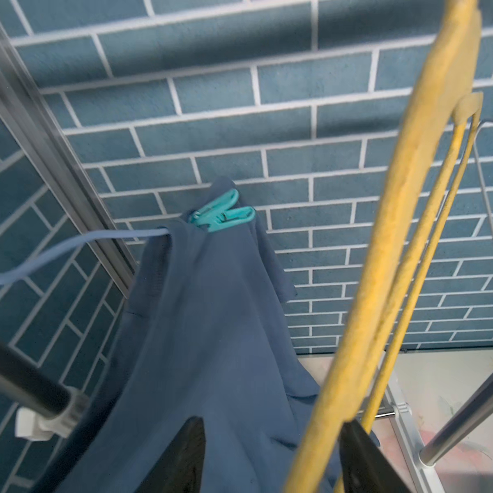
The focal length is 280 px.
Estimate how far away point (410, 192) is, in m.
0.07
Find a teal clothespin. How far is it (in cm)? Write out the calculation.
Pixel: (222, 215)
Endpoints: (212, 200), (228, 227)
Apparent span = √((228 - 212)² + (227 - 200)²) = 31 px
Real span ≈ 2.5 cm
Distance = focal length · real span / apparent span = 280 · 2.5 / 31 = 22.6 cm
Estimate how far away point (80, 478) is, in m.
0.12
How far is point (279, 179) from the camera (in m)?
0.36
